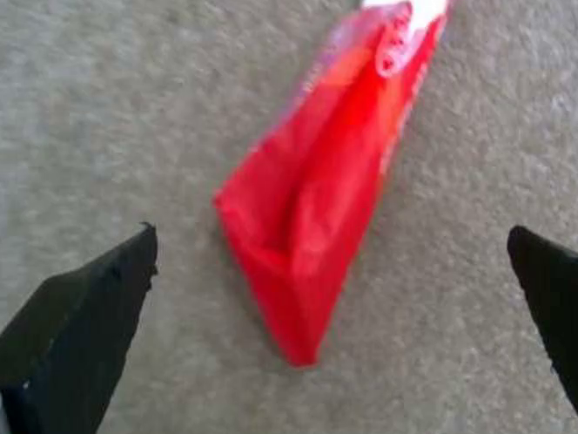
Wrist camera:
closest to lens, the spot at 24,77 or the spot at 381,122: The spot at 381,122
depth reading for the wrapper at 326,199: 162 mm
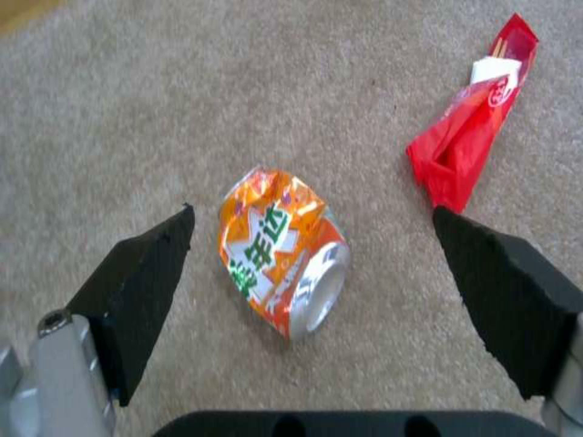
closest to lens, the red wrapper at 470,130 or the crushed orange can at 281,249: The crushed orange can
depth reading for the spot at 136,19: 391 mm
